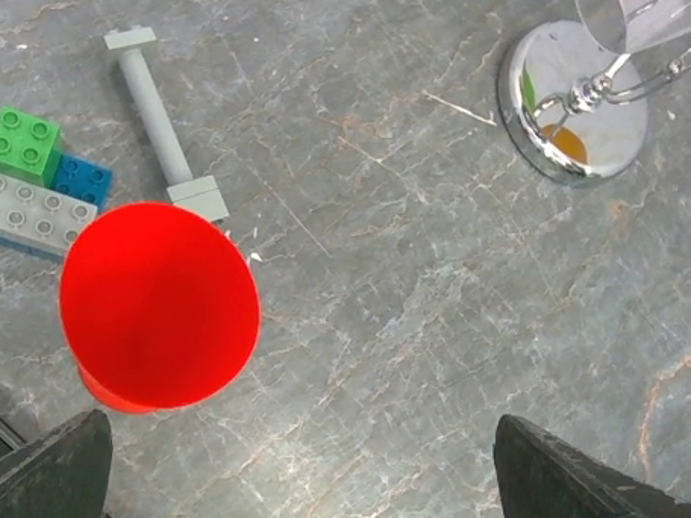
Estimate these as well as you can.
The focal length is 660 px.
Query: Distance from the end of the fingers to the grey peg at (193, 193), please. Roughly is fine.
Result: approx 30 centimetres
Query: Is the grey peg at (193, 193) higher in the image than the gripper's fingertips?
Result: yes
